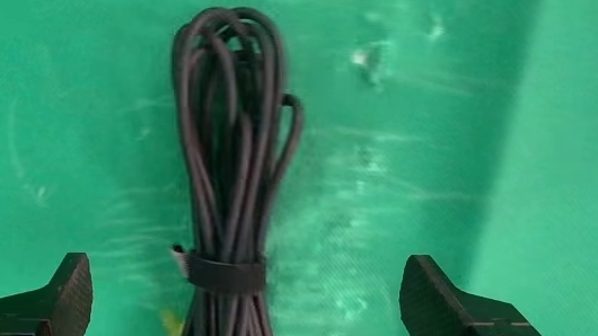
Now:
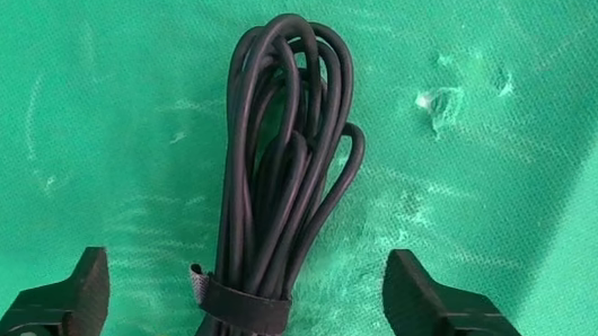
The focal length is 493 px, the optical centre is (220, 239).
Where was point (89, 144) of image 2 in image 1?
[67, 153]
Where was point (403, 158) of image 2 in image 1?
[349, 115]
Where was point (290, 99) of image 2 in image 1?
[228, 84]
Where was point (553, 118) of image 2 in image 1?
[484, 52]
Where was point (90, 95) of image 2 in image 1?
[59, 109]
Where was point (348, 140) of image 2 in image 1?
[289, 110]
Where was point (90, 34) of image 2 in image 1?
[48, 55]
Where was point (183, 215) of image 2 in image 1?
[161, 202]
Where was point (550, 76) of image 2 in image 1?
[474, 12]
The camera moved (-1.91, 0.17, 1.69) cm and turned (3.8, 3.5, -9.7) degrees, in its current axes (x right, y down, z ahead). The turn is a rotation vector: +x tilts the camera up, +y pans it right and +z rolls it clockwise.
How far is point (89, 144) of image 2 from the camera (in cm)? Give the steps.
Match in image 1: (67, 153)
Lens distortion: small
Corrected for the turn = (67, 153) rotated by (-3.8, -3.5, 9.7) degrees = (50, 158)
Parallax in x = 50 − 89 = -39 px
Pixels from centre = 50 − 220 = -170 px
Depth = (focal length × move right − pixels from centre × move ahead) / parallax = (493 × (-1.91) − (-170) × 1.69) / (-39) = (-941.63 − (-287.3)) / (-39) = -654.33 / (-39) = 16.8 cm
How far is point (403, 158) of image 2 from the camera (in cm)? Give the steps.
Match in image 1: (349, 115)
Lens distortion: small
Corrected for the turn = (349, 115) rotated by (-3.8, -3.5, 9.7) degrees = (332, 171)
Parallax in x = 332 − 403 = -71 px
Pixels from centre = 332 − 220 = 112 px
Depth = (focal length × move right − pixels from centre × move ahead) / parallax = (493 × (-1.91) − 112 × 1.69) / (-71) = (-941.63 − 189.28) / (-71) = -1130.91 / (-71) = 15.9 cm
